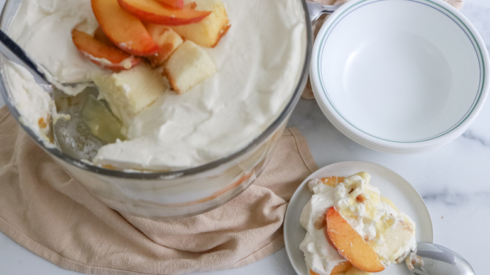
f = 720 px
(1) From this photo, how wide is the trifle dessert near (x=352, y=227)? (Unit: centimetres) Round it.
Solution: Approx. 9cm.
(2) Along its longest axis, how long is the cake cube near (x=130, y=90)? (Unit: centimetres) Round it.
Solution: Approx. 5cm.
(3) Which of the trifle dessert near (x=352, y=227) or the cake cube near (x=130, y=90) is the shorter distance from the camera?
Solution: The cake cube.
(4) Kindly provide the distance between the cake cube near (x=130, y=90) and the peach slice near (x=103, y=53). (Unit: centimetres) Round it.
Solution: Approx. 3cm.
